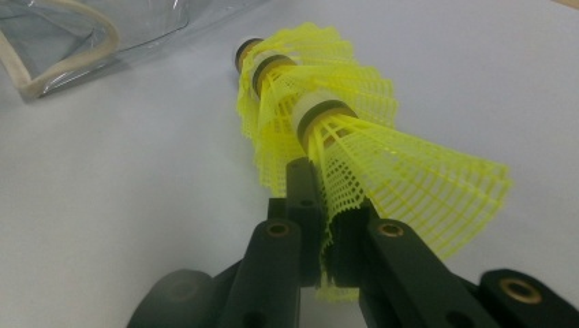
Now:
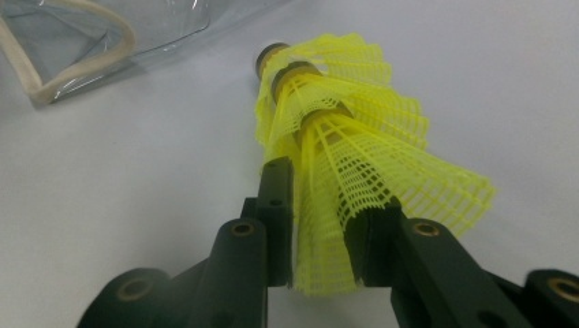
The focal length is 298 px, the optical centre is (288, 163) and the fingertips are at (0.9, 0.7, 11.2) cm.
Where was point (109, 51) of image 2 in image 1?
[95, 48]
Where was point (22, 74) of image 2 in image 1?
[12, 70]
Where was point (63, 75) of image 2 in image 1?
[52, 70]
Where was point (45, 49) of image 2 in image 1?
[34, 48]
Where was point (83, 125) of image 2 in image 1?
[71, 116]
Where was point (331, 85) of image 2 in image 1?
[307, 75]
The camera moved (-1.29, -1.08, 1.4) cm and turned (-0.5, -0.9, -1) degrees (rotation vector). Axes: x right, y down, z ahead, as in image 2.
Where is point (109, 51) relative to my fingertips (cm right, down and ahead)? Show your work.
Same point in image 1: (95, 48)
Lens distortion: small
With the camera's turn undone = (95, 48) rotated by (0.5, 0.9, 1) degrees = (103, 43)
Shift in y = 43 - 51 = -8 px, too small to triangulate
Estimated depth ≈ 18.7 cm
Right of the camera ≈ -11.4 cm
Down from the camera ≈ -7.1 cm
From the fingertips = (right, down, depth) - fingertips = (-11.4, -7.1, 18.7) - (0.9, 0.7, 11.2) = (-12.3, -7.8, 7.5) cm
Between the fingers? no
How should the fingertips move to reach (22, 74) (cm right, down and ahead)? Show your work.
Same point in image 1: (12, 70)
Lens distortion: small
With the camera's turn undone = (12, 70) rotated by (0.5, 0.9, 1) degrees = (21, 64)
Shift in y = 64 - 74 = -10 px
Pixels from centre = 64 - 163 = -99 px
Depth = (focal length × move down - pixels from centre × move ahead) / shift = (298 × (-1.08) - (-99) × 1.4) / (-10) = (-321.84 - (-138.6)) / (-10) = -183.24 / (-10) = 18.3 cm
Right of the camera ≈ -16.5 cm
Down from the camera ≈ -5.5 cm
From the fingertips = (right, down, depth) - fingertips = (-16.5, -5.5, 18.3) - (0.9, 0.7, 11.2) = (-17.4, -6.2, 7.1) cm
Between the fingers? no
